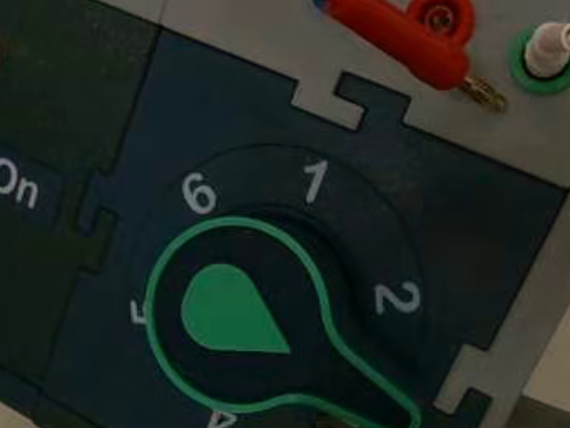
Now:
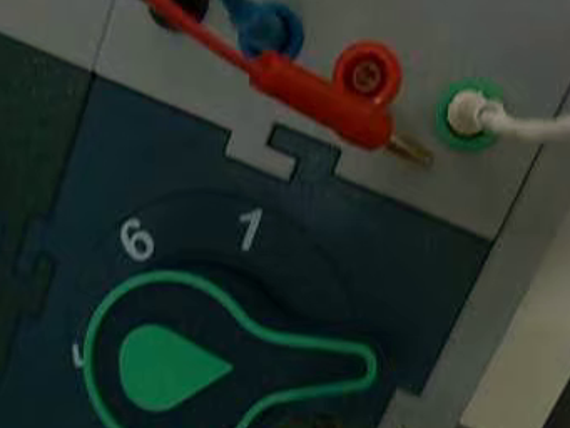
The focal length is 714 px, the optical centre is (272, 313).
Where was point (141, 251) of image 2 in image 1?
[203, 204]
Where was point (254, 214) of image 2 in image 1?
[320, 166]
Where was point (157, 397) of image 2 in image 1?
[223, 337]
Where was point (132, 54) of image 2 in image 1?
[199, 5]
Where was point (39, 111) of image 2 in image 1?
[104, 65]
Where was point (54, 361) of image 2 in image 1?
[112, 317]
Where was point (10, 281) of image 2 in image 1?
[70, 238]
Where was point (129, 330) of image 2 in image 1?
[196, 270]
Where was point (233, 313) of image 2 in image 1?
[299, 258]
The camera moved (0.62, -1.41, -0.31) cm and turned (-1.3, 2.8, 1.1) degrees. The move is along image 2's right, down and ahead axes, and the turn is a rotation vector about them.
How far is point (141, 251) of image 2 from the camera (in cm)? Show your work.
Match in image 1: (203, 204)
Lens distortion: small
Without the rotation = (203, 204) rotated by (1.3, -2.8, -1.1) degrees = (165, 188)
Parallax in y = 188 - 251 = -63 px
Pixels from centre = 188 - 313 = -125 px
Depth = (focal length * move down - pixels from centre * move ahead) / parallax = (714 * (-1.41) - (-125) * (-0.31)) / (-63) = (-1006.74 - 38.75) / (-63) = -1045.49 / (-63) = 16.6 cm
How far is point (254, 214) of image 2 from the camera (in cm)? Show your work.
Match in image 1: (320, 166)
Lens distortion: small
Without the rotation = (320, 166) rotated by (1.3, -2.8, -1.1) degrees = (282, 149)
Parallax in y = 149 - 214 = -65 px
Pixels from centre = 149 - 313 = -164 px
Depth = (focal length * move down - pixels from centre * move ahead) / parallax = (714 * (-1.41) - (-164) * (-0.31)) / (-65) = (-1006.74 - 50.84) / (-65) = -1057.58 / (-65) = 16.3 cm
